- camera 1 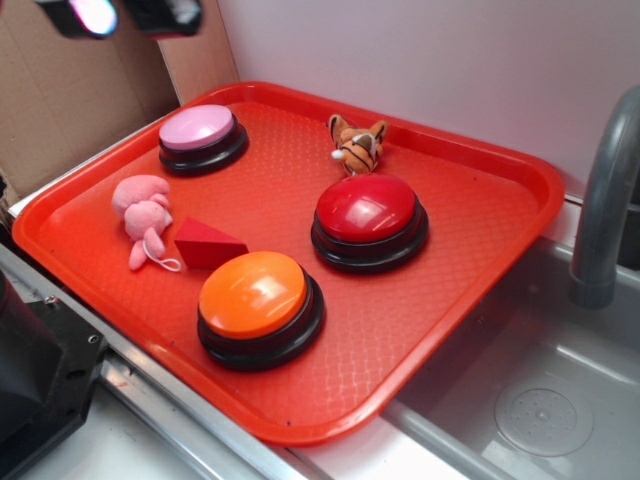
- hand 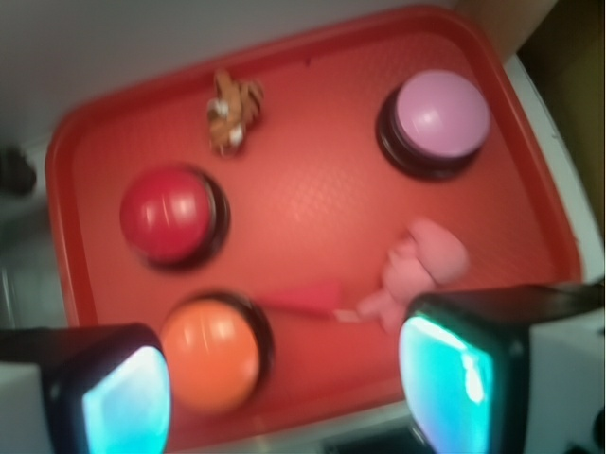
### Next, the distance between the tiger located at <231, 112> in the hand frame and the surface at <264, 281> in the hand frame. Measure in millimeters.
133mm

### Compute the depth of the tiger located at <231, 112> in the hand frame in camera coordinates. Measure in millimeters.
235mm

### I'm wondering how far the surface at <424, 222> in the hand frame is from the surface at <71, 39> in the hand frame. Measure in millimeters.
288mm

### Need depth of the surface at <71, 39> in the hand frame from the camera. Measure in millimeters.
209mm

